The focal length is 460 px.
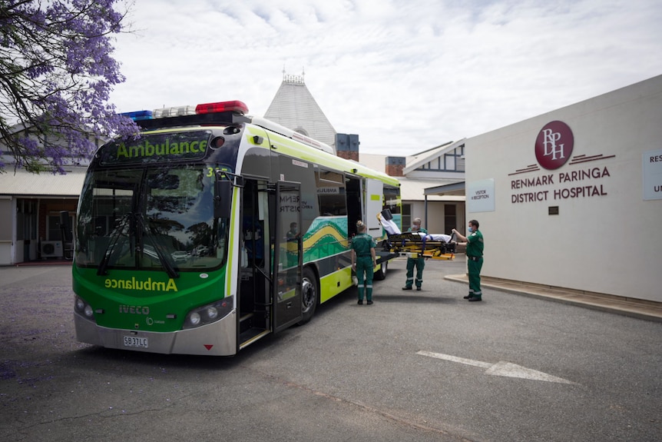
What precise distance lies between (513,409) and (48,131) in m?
6.63

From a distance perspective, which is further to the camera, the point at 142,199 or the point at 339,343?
the point at 339,343

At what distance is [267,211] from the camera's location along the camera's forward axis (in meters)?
6.57

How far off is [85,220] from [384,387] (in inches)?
168

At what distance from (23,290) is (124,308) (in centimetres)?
901

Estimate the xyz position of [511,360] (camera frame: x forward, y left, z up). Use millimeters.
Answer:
(5961, -2322, -1792)

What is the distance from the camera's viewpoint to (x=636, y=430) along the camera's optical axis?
3.97 m

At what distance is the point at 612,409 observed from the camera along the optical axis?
4414 mm

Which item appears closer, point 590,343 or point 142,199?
point 142,199

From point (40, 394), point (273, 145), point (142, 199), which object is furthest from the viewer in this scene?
point (273, 145)

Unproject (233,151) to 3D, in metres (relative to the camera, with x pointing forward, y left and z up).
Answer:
(5.76, 1.21, 0.87)

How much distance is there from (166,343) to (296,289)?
221 cm

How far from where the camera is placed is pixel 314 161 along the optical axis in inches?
325

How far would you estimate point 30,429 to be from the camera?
3.98 metres

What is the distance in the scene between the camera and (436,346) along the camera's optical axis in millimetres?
6602

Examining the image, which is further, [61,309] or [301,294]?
[61,309]

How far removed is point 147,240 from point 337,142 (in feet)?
88.8

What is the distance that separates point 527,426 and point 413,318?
4400 mm

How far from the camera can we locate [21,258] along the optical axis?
20938 mm

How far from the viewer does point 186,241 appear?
552cm

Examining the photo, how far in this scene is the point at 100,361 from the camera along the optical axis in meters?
5.93

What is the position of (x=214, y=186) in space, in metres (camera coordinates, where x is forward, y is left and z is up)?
(5.46, 1.37, 0.41)

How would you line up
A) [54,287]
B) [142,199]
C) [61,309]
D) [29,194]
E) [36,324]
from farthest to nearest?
[29,194], [54,287], [61,309], [36,324], [142,199]
